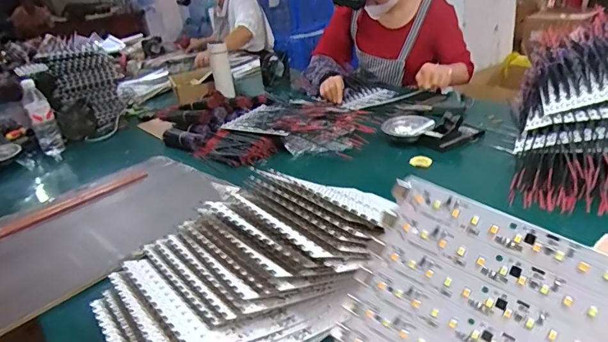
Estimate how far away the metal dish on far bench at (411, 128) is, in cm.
116.5
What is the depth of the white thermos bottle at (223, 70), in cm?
152.7
